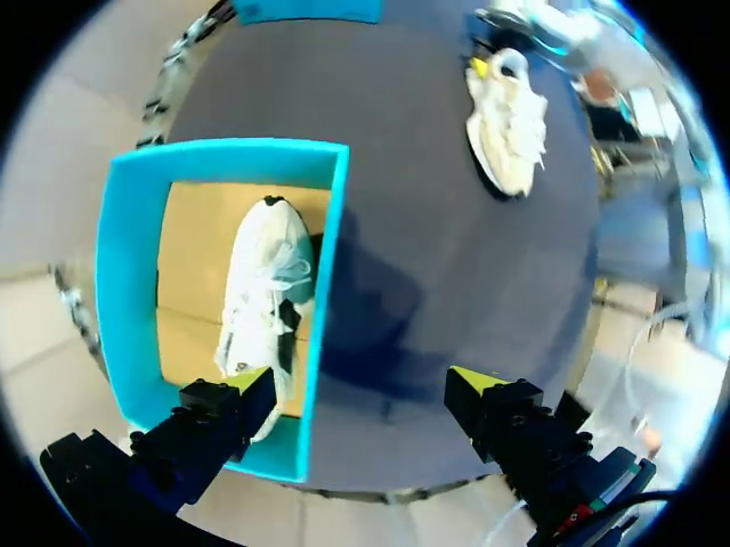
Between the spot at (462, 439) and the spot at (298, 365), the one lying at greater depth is the spot at (462, 439).
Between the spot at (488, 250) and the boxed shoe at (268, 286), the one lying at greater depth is the spot at (488, 250).
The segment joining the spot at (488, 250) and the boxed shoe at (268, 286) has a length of 0.33m.
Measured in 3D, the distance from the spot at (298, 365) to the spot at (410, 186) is 0.31m.
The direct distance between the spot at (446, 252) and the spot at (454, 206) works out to 0.07m.
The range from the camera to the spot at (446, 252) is 0.34m.
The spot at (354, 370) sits 0.35m from the camera.
